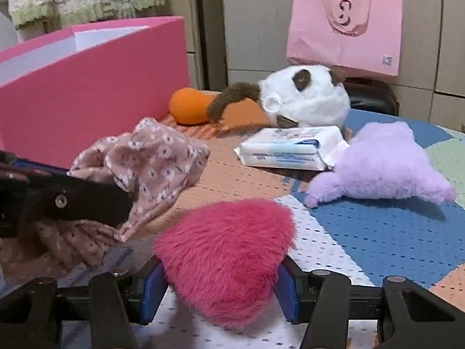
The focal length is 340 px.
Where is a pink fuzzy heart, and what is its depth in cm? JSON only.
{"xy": [226, 254], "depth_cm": 12.6}
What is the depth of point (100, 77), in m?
0.283
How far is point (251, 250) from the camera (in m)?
0.127
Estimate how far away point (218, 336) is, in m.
0.157
